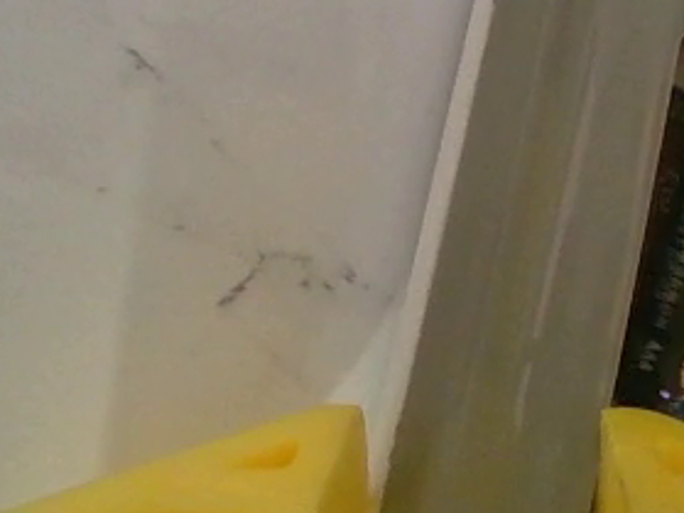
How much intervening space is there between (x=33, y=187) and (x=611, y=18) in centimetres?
5.5

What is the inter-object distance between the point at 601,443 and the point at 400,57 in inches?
1.75

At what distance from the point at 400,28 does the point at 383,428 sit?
0.043 m

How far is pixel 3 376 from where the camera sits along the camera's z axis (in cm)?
8.4

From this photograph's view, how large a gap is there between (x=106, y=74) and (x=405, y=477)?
0.046 meters

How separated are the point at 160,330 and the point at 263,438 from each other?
14mm

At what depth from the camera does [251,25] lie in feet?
0.304

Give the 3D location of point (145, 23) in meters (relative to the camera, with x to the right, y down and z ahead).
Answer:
(-0.017, -0.021, 0.087)

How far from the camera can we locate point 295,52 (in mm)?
95

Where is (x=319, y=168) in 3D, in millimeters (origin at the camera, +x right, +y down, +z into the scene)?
(-2, -9, 98)

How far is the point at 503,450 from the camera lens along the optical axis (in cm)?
8.9

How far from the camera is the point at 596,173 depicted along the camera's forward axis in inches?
3.52

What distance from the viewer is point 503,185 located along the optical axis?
91mm

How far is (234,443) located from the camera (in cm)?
8.5

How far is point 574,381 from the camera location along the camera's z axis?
90 mm

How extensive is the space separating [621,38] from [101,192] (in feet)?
0.165

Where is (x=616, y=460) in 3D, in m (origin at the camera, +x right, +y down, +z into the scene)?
(0.023, 0.017, 0.081)

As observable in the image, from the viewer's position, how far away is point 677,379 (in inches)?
3.89
